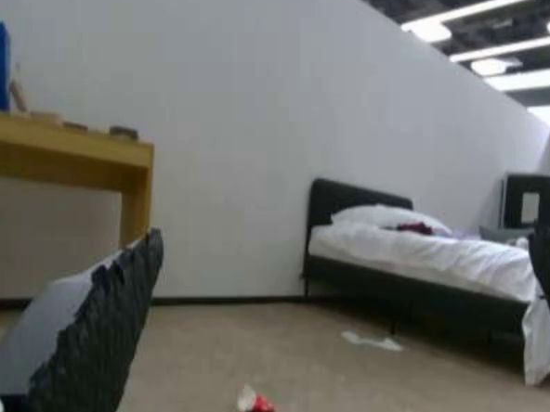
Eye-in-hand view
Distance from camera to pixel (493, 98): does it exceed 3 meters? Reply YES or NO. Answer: YES
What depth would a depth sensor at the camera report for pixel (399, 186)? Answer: Maybe 4.57 meters.
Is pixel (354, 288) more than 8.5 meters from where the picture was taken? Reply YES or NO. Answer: NO
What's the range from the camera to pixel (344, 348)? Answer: Estimated at 2.59 meters.
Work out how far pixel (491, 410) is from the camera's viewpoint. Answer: 1.85 meters.
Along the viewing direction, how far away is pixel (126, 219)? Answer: 2.81 meters from the camera.
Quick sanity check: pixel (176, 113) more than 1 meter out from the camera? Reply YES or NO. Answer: YES
